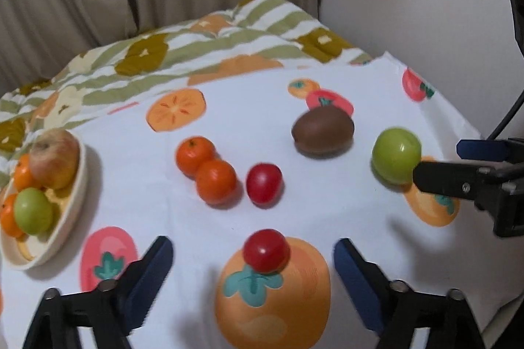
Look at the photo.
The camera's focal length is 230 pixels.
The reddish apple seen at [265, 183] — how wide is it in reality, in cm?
3.0 cm.
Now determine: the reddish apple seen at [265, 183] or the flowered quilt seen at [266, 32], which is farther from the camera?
The flowered quilt.
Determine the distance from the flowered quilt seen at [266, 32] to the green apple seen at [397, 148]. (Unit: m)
0.715 m.
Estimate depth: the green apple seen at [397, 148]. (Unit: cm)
16.6 cm.
